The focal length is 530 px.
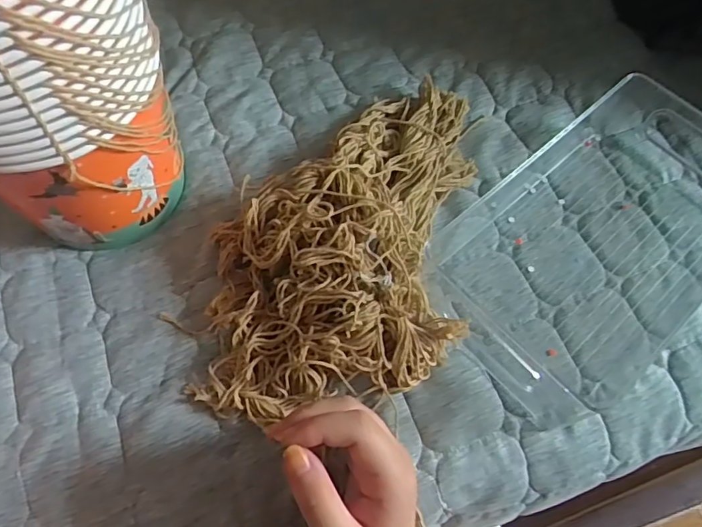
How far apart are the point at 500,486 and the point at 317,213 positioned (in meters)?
0.231

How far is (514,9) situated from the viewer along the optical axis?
1.835ft

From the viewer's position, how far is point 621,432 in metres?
0.381

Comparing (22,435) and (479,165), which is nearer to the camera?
(22,435)

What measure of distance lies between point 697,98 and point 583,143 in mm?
251

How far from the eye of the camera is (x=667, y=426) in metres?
0.392

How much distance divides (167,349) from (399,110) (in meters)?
0.284

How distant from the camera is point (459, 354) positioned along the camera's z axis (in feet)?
1.307

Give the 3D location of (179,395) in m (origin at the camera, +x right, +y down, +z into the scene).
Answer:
(-0.123, 0.095, 0.375)

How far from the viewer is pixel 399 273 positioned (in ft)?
1.272

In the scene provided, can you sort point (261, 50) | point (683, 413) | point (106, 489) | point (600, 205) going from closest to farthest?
point (106, 489), point (683, 413), point (600, 205), point (261, 50)

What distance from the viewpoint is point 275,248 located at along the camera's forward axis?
14.92 inches

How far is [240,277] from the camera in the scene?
1.345 ft

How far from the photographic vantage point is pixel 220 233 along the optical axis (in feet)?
1.362

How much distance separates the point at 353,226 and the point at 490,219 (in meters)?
0.142

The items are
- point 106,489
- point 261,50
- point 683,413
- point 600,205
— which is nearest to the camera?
point 106,489

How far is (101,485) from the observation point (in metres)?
0.348

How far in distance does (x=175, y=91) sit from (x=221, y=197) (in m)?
0.128

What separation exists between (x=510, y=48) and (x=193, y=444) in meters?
0.472

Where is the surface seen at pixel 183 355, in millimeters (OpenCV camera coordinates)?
(-125, 68, 391)

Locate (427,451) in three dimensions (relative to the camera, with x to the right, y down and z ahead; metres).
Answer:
(0.053, 0.130, 0.365)

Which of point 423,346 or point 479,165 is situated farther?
point 479,165

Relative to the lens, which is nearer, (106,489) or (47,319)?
(106,489)
